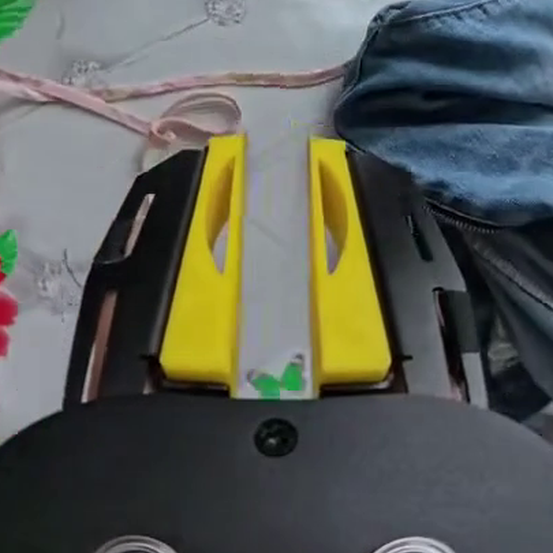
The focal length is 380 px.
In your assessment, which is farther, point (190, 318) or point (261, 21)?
point (261, 21)

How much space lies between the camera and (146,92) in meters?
0.22

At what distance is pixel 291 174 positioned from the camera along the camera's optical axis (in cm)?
24.4

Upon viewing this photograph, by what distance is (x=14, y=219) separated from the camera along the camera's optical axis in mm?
205

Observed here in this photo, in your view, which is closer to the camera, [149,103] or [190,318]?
[190,318]

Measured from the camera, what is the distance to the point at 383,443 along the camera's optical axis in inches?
2.24

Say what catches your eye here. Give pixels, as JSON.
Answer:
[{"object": "blue jeans", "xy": [511, 130]}]

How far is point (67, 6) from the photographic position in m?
0.20

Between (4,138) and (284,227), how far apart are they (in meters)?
0.19

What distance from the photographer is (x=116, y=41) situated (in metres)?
0.21

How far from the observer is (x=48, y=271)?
8.36 inches

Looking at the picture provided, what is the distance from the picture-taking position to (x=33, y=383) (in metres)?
0.21

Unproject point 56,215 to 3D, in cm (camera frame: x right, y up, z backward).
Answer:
(-13.3, 2.9, -21.1)

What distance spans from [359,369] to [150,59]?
235 millimetres

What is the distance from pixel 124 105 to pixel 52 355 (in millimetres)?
161

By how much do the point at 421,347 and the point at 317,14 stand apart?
0.27 meters

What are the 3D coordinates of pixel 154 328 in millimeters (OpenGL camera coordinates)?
(-23, -11, -74)

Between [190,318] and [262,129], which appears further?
[262,129]
